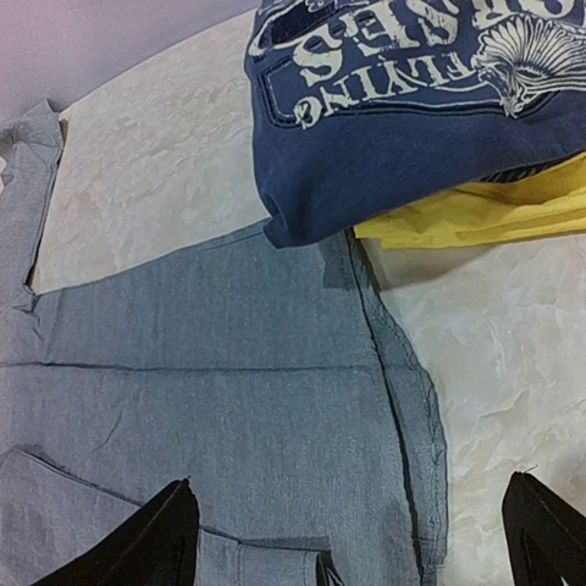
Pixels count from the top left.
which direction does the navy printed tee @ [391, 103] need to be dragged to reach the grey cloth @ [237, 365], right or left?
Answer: Left.
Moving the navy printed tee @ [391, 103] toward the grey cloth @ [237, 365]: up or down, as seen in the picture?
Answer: Down.
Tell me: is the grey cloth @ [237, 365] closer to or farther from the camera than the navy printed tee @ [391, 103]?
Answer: Farther.
